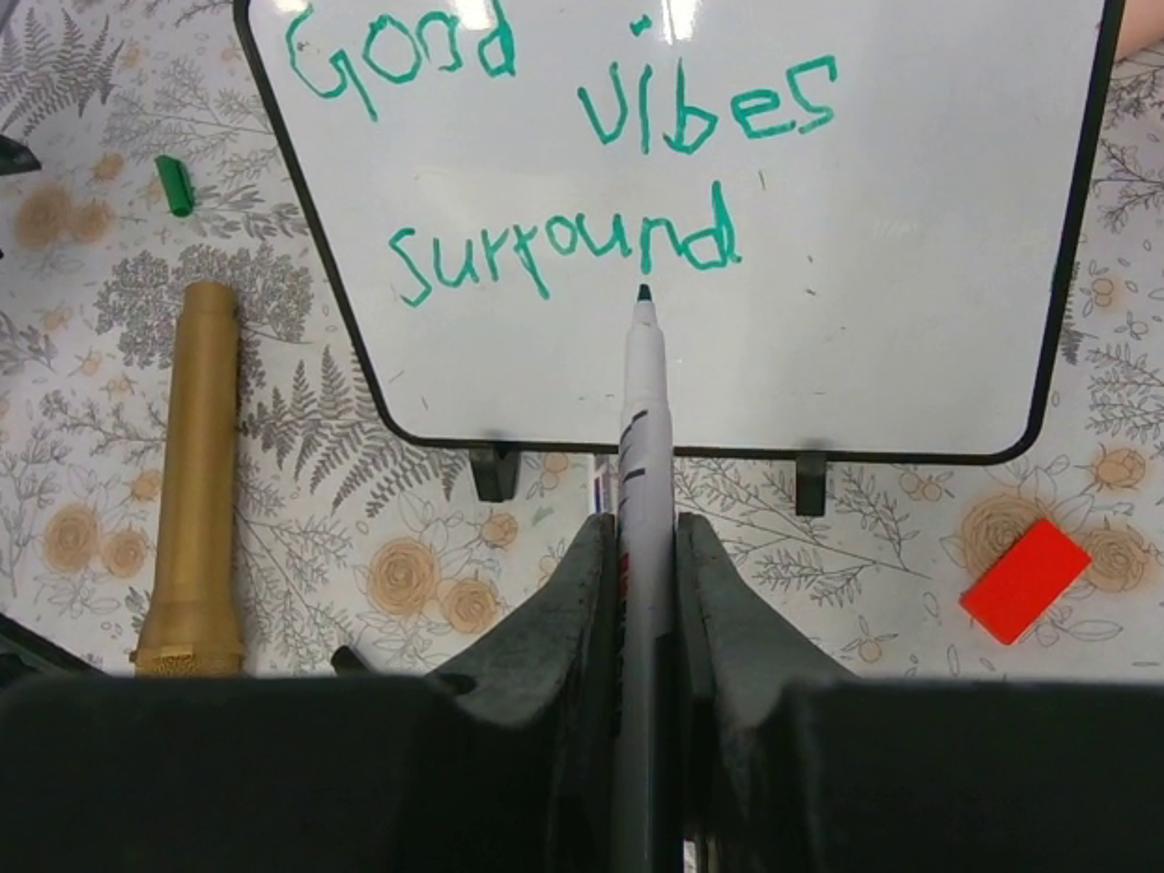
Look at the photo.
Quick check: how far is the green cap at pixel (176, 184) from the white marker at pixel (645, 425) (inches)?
I get 18.8 in.
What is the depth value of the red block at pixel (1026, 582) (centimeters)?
That's 33.5 cm.
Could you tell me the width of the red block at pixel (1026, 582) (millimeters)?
That'd be about 28 mm.
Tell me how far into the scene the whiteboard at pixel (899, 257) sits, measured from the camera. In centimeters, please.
I'd say 29.2 cm.
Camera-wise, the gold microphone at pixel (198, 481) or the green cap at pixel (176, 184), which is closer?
the gold microphone
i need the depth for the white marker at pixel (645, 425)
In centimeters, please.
It's 14.7 cm away.
